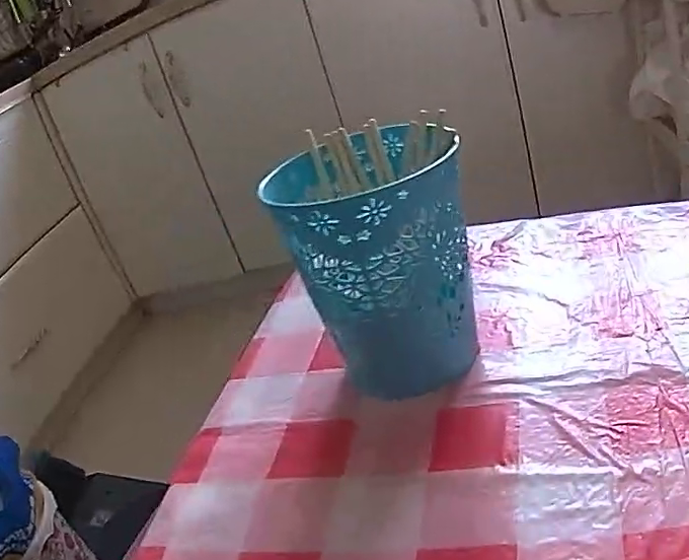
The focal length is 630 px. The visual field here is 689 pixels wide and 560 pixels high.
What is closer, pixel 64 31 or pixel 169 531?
pixel 169 531

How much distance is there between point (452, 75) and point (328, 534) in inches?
41.37

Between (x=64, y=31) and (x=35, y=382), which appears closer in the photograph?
(x=35, y=382)

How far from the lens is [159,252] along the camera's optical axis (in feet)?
5.330

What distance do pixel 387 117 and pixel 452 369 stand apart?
0.960m

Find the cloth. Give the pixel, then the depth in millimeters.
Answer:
(560, 557), 272 millimeters

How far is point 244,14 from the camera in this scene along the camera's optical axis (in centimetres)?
123.7

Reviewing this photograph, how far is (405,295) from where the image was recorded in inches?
14.89

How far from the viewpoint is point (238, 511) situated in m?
0.376

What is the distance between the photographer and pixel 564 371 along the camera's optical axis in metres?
0.393

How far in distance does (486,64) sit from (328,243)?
94.2 centimetres

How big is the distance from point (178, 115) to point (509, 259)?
42.37 inches

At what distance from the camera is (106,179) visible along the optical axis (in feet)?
5.029

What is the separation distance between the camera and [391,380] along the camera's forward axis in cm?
41.9

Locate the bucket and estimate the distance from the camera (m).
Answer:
[383,273], 0.369 m

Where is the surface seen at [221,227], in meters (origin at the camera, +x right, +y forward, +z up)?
(-0.308, 1.542, 0.137)

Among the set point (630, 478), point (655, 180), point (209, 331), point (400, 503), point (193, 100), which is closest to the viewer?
point (630, 478)

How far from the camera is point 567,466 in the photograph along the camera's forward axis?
1.064ft

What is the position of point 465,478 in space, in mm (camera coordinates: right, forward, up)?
(69, 342, -114)
